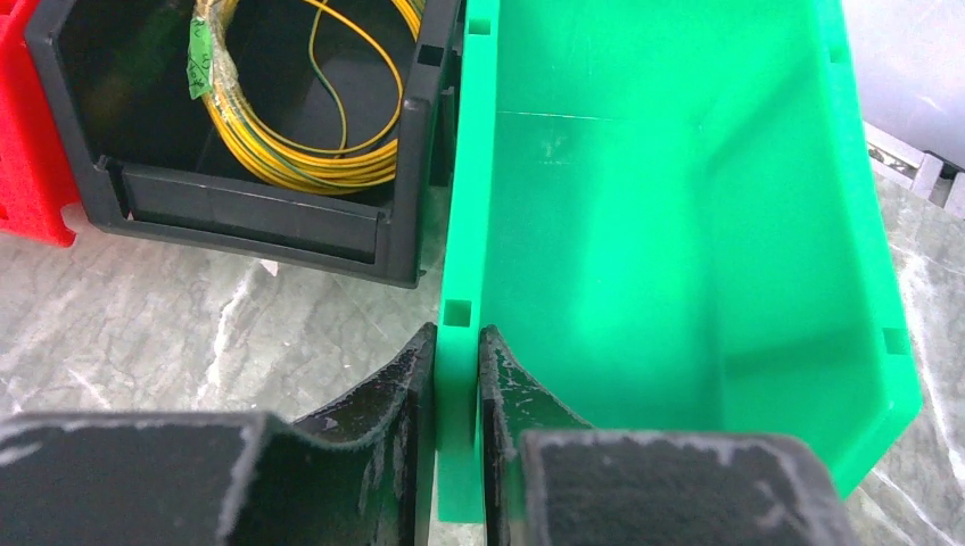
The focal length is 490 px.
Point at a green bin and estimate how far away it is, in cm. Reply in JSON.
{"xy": [668, 256], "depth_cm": 20.7}
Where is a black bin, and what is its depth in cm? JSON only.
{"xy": [168, 190], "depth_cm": 16.9}
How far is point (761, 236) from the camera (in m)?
0.176
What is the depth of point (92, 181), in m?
0.166
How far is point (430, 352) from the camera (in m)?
0.118
